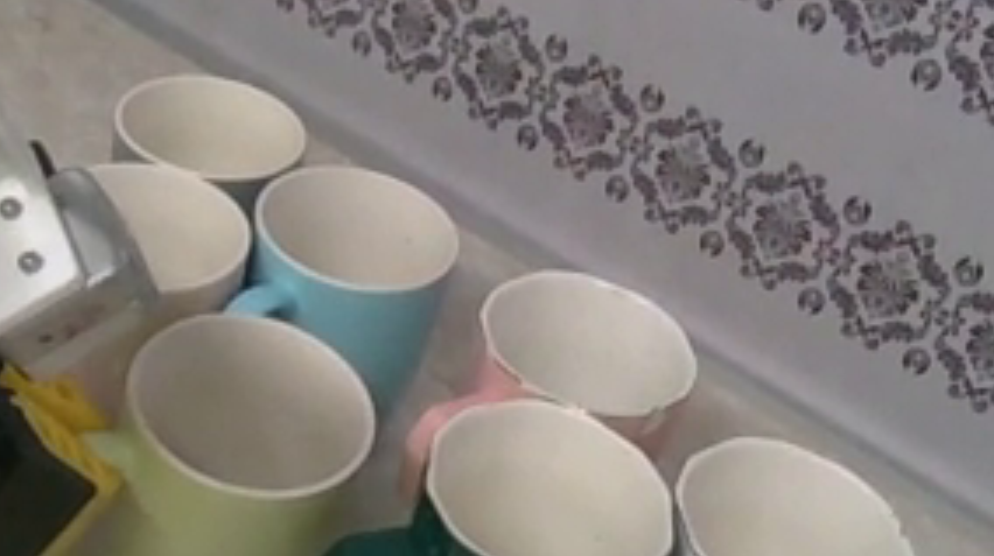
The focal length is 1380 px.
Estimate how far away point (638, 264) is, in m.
0.76
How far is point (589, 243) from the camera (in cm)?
76.8
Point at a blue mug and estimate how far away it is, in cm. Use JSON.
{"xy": [351, 246], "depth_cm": 58.6}
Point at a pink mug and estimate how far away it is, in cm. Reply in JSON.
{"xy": [568, 340], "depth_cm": 54.0}
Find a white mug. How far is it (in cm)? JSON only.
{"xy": [218, 131], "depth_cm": 61.1}
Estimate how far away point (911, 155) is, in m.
0.65
